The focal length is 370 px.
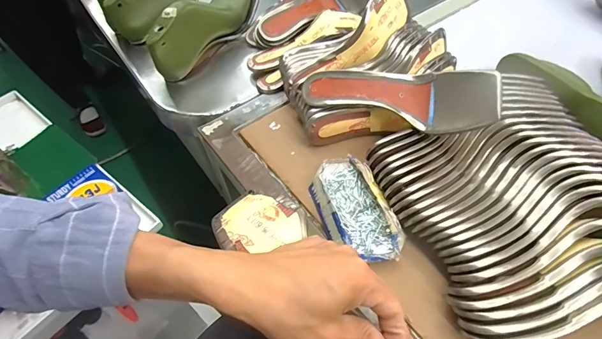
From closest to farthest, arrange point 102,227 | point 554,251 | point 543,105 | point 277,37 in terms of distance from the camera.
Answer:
point 102,227
point 554,251
point 543,105
point 277,37

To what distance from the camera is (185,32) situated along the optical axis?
56.9 centimetres

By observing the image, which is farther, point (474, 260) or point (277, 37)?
point (277, 37)

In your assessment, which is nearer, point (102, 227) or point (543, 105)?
point (102, 227)

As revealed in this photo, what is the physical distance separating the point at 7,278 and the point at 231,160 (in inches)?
11.37

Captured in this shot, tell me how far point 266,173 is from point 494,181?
0.870ft

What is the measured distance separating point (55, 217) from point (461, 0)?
0.735m

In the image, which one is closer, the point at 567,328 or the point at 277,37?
the point at 567,328

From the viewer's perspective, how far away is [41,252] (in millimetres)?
229

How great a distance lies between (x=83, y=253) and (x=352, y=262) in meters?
0.173

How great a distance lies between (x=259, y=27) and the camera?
626mm

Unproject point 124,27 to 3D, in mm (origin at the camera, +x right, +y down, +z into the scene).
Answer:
(-320, -258, 661)

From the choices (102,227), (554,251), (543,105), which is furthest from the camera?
(543,105)

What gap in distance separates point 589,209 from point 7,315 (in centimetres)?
68.7

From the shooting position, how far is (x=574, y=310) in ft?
1.026

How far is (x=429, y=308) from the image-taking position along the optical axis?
0.353m

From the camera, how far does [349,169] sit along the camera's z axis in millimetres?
459

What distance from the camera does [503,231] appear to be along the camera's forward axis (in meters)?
0.357

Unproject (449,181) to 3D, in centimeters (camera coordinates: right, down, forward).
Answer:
(16.2, 1.3, 39.7)

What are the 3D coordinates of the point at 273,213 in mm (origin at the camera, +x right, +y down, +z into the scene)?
(-25, 40, 336)

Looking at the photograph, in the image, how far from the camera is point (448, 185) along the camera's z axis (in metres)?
0.394

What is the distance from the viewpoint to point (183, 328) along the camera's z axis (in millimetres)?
801

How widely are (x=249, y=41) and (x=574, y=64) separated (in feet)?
1.751
